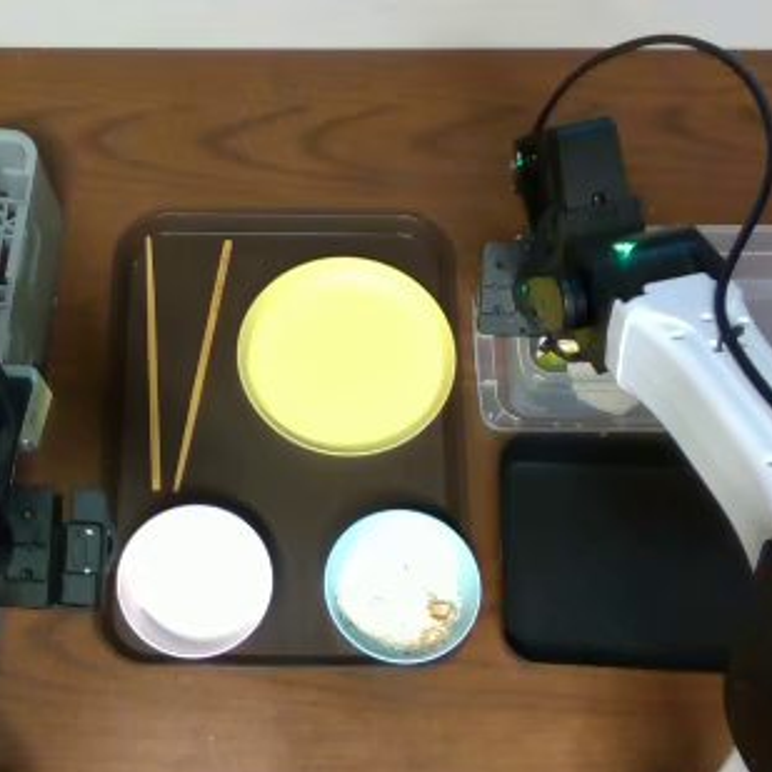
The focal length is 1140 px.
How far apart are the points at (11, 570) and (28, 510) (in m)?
0.032
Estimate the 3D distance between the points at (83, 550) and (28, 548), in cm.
3.0
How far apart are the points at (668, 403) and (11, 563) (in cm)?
34.3
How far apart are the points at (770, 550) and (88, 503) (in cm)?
32.8
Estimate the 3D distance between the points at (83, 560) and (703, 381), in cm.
32.0
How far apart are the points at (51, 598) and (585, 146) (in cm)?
39.6
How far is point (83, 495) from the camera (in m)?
0.607
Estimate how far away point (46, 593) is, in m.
0.581
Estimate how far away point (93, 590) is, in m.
0.596
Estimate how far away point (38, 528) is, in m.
0.583
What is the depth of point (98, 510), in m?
0.604
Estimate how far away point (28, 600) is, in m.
0.583
